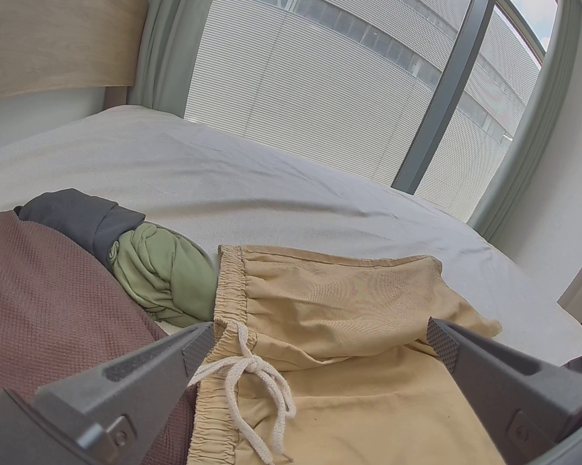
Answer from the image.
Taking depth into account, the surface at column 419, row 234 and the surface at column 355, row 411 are 61.9 cm apart.
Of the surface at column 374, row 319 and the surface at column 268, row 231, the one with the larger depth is the surface at column 268, row 231.
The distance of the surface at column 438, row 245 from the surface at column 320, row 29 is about 113.2 cm.
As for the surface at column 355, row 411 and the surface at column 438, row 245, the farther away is the surface at column 438, row 245.
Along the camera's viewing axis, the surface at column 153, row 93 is 82.9 cm out.
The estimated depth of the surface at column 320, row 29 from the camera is 87.1 cm.
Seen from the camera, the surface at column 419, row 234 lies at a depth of 66.4 cm.
